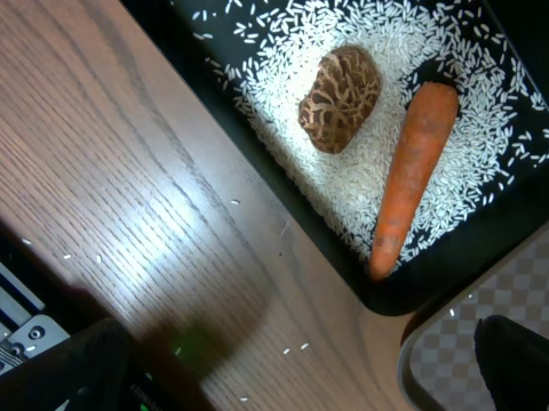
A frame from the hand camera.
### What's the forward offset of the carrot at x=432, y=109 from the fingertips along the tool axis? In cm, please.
approximately 15 centimeters

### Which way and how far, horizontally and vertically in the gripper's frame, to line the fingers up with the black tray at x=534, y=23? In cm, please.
14 centimeters to the right, 7 centimeters up

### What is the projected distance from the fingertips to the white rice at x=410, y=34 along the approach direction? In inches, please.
approximately 8 inches

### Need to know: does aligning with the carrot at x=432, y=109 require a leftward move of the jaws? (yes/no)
no

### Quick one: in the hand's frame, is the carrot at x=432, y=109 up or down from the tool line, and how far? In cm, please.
3 centimeters up

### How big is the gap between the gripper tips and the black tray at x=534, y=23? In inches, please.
approximately 9 inches

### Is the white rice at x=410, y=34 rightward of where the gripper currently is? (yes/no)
yes

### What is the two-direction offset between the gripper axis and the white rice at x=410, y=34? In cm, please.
7 centimeters to the right, 7 centimeters up

